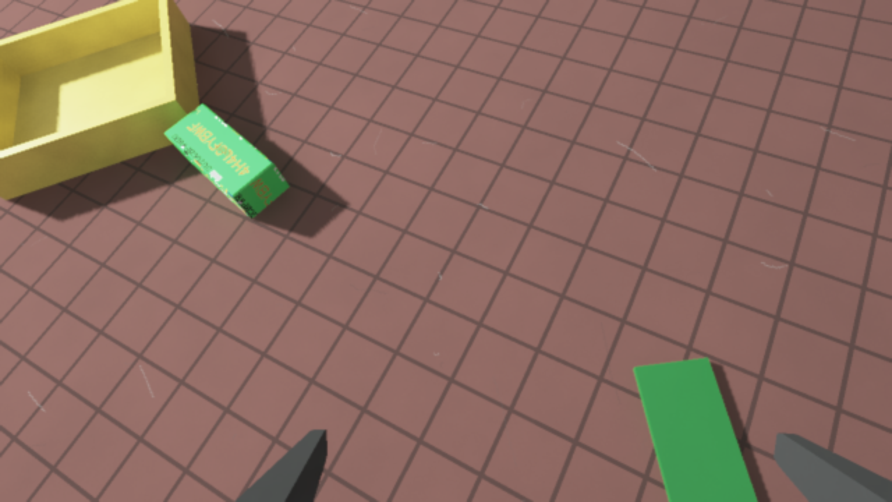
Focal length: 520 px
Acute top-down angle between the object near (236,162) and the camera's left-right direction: 43 deg
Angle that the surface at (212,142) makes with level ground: 0 deg
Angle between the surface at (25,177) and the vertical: 0 deg
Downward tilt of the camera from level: 61 deg
